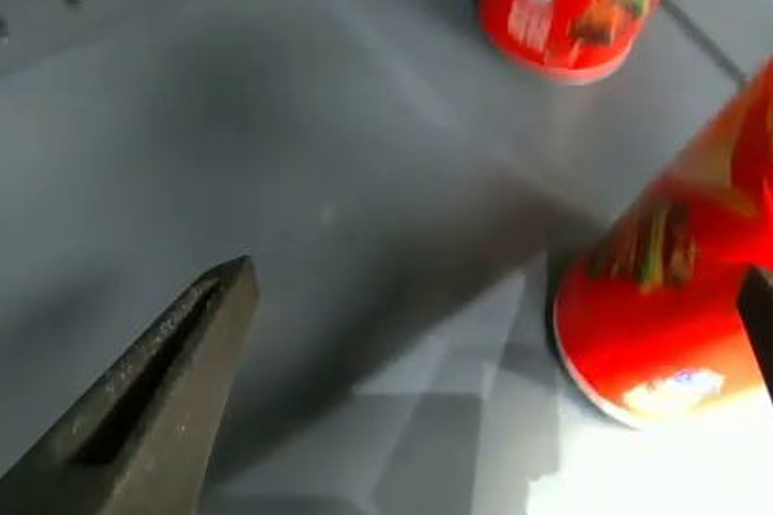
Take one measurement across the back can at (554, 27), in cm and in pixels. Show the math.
Real size ~ 6.1 cm
Edges: (482, 27), (641, 27)
Size in the image = 641 - 482 = 159 px
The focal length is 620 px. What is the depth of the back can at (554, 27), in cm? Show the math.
Depth = focal length * real size / size in the image = 620 * 6.1 / 159 = 23.8 cm
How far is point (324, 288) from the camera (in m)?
0.208
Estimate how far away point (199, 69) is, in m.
0.223
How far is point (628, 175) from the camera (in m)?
0.243
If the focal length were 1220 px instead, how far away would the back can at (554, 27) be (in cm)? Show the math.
Depth = focal length * real size / size in the image = 1220 * 6.1 / 159 = 46.8 cm
